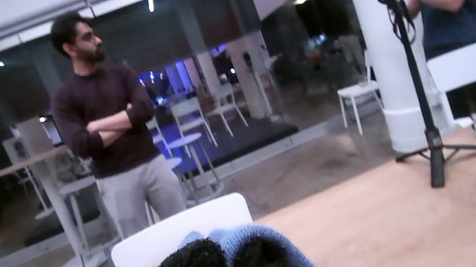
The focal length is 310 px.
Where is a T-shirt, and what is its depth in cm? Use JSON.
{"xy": [98, 95], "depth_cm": 141.1}
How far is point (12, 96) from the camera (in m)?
3.04
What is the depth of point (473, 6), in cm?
160.2
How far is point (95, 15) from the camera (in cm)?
277.1
